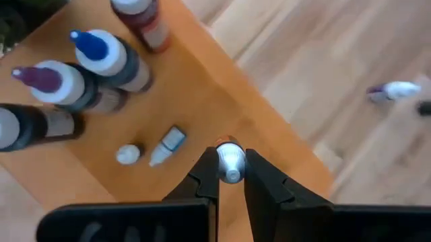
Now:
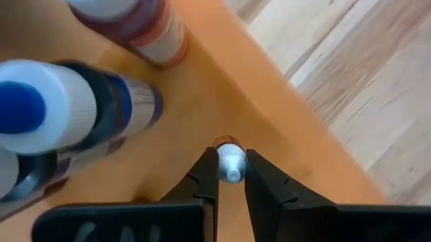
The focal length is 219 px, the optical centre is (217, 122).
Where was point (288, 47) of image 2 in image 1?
[235, 42]
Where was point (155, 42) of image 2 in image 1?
[152, 31]
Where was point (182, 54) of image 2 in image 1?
[166, 44]
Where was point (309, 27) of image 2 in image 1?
[248, 29]
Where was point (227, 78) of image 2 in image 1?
[196, 61]
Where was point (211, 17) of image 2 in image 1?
[185, 22]
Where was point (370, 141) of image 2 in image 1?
[291, 102]
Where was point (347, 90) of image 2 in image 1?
[274, 69]
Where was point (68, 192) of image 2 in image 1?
[83, 142]
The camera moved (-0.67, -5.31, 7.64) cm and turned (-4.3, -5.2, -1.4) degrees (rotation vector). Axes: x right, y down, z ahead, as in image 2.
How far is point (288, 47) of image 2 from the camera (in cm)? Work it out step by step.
Match in image 1: (235, 42)
Lens distortion: small
Corrected for the turn = (235, 42) rotated by (4.3, 5.2, 1.4) degrees = (258, 22)
Shift in x = 258 - 288 = -30 px
Pixels from centre = 258 - 217 = 41 px
Depth = (focal length × move right - pixels from centre × move ahead) / shift = (219 × (-0.67) - 41 × 7.64) / (-30) = (-146.73 - 313.24) / (-30) = -459.97 / (-30) = 15.3 cm
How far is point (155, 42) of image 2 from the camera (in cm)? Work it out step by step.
Match in image 1: (152, 31)
Lens distortion: small
Corrected for the turn = (152, 31) rotated by (4.3, 5.2, 1.4) degrees = (174, 12)
Shift in y = 12 - 42 = -30 px
Pixels from centre = 12 - 122 = -110 px
Depth = (focal length × move down - pixels from centre × move ahead) / shift = (219 × (-5.31) - (-110) × 7.64) / (-30) = (-1162.89 - (-840.4)) / (-30) = -322.49 / (-30) = 10.7 cm
